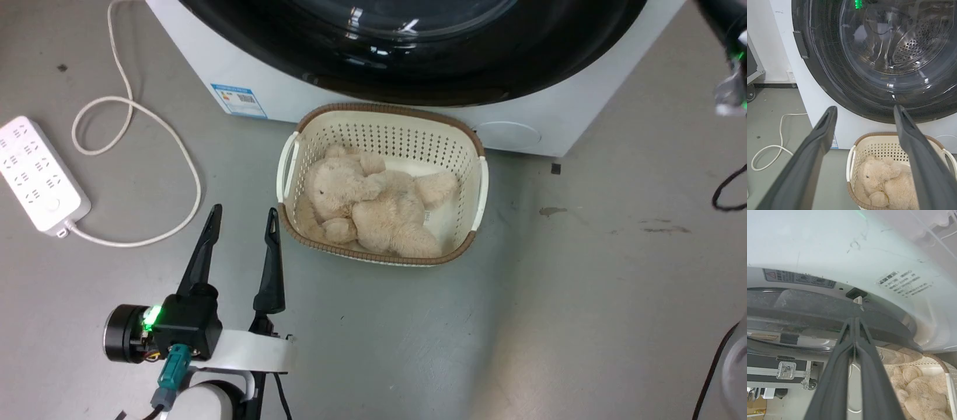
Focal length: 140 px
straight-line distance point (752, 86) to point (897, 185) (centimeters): 116.1
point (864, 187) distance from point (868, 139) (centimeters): 15.1
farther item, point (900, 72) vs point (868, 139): point (868, 139)
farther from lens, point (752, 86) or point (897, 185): point (752, 86)
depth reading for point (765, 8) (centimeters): 86.2
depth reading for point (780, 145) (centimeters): 73.5
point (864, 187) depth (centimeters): 42.8
